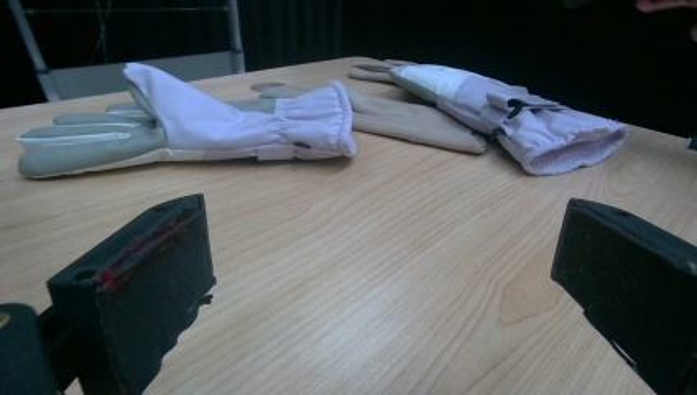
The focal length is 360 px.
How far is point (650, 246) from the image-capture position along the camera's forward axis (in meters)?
0.065

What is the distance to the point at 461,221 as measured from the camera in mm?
229

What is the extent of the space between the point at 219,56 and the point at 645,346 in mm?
1268

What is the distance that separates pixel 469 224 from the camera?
0.225 m

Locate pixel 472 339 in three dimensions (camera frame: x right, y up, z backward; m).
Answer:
(0.054, -0.061, -0.154)

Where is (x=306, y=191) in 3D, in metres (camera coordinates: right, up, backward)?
(-0.030, 0.004, -0.250)

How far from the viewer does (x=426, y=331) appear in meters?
0.156

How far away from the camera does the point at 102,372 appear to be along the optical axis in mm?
58

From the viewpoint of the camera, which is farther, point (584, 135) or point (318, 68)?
point (318, 68)

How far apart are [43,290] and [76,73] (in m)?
1.064

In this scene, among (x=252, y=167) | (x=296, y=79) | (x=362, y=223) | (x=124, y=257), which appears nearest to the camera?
(x=124, y=257)

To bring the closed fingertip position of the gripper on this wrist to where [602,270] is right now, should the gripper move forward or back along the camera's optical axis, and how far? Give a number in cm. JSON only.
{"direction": "back", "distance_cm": 3.9}

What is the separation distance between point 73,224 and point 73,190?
45 mm

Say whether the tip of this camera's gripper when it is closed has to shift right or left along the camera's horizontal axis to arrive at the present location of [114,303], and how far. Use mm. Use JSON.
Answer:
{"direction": "left", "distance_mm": 48}

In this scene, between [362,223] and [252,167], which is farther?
[252,167]

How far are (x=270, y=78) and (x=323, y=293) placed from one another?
1.344 feet

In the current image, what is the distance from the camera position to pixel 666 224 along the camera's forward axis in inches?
9.21

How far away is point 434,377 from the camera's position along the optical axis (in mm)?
138

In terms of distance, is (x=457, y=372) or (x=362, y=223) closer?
(x=457, y=372)

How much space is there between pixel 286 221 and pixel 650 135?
0.397 m

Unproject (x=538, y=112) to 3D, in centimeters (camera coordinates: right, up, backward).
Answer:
(16.3, 7.3, -30.5)

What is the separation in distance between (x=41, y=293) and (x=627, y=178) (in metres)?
0.394

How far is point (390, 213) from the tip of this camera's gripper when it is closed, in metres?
0.120

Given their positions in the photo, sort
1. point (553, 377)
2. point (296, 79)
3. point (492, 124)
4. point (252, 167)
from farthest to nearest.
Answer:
1. point (296, 79)
2. point (492, 124)
3. point (252, 167)
4. point (553, 377)

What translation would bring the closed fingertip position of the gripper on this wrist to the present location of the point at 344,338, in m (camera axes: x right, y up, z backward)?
(-0.011, -0.052, -0.038)

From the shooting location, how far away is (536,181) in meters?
0.277

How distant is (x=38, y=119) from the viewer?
34.5cm
